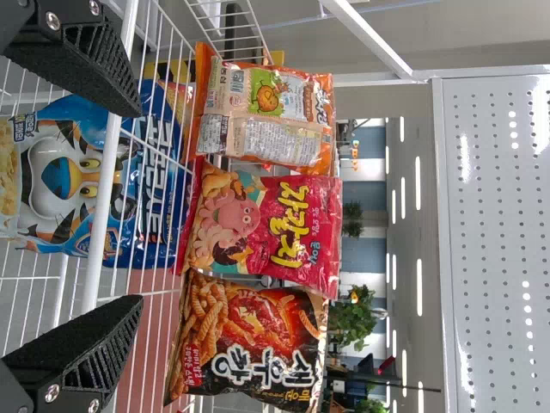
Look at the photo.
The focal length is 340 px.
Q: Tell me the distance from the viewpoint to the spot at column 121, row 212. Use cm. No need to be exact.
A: approximately 46 centimeters
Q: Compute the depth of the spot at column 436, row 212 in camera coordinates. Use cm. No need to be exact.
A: approximately 47 centimeters
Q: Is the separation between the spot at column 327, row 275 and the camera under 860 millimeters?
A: yes
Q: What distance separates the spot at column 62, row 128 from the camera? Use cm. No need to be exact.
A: approximately 45 centimeters
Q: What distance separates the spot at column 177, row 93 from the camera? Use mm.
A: approximately 491 millimeters
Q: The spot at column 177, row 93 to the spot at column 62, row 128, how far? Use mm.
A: approximately 161 millimeters
